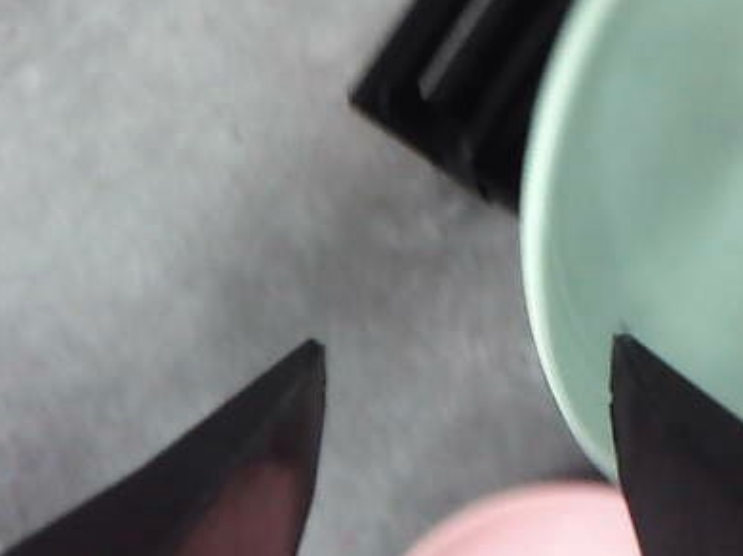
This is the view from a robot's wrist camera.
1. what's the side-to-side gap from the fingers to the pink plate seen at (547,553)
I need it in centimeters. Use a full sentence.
The side-to-side move that centers the gripper on the pink plate seen at (547,553) is 3.1 cm right.
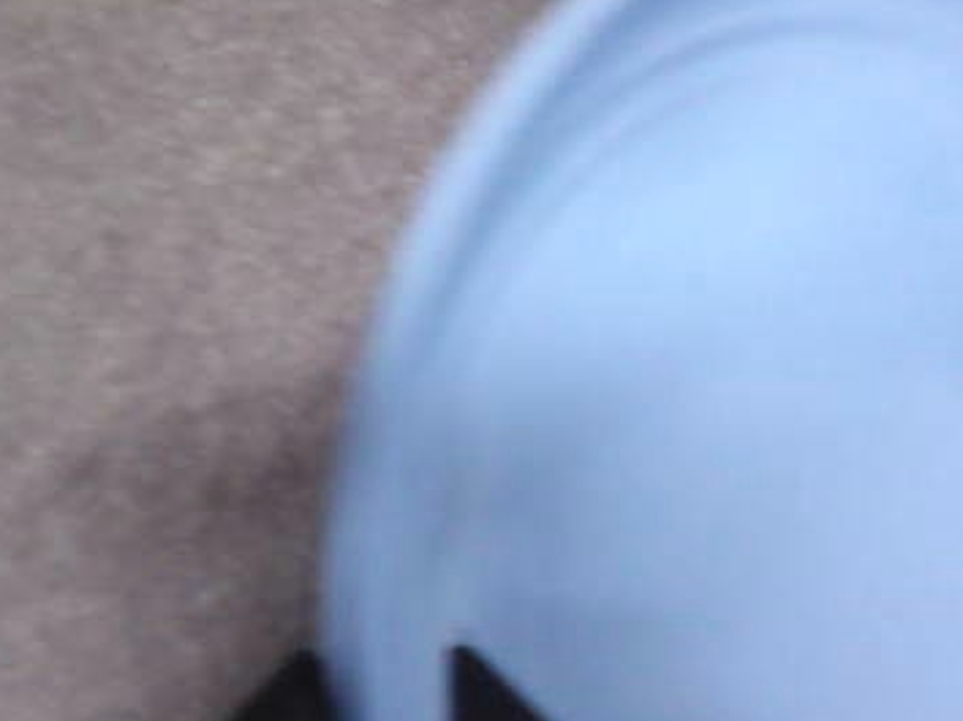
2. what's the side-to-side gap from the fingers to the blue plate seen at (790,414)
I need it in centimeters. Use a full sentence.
The side-to-side move that centers the gripper on the blue plate seen at (790,414) is 5.2 cm right.
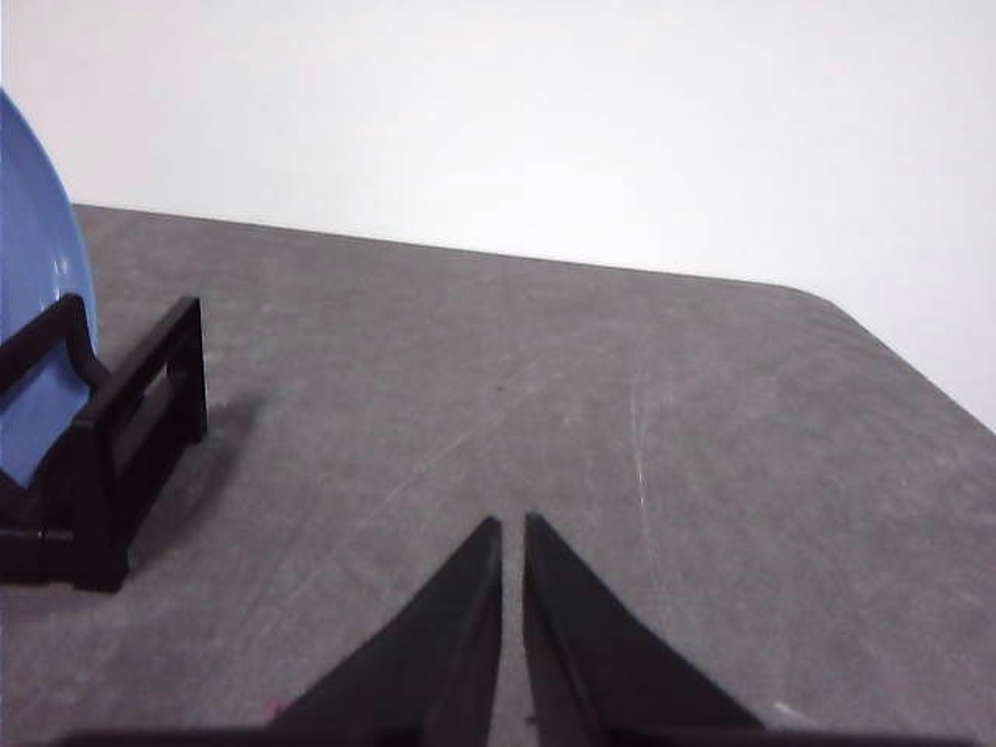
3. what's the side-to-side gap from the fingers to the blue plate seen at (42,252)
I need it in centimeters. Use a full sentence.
The side-to-side move that centers the gripper on the blue plate seen at (42,252) is 23.2 cm left.
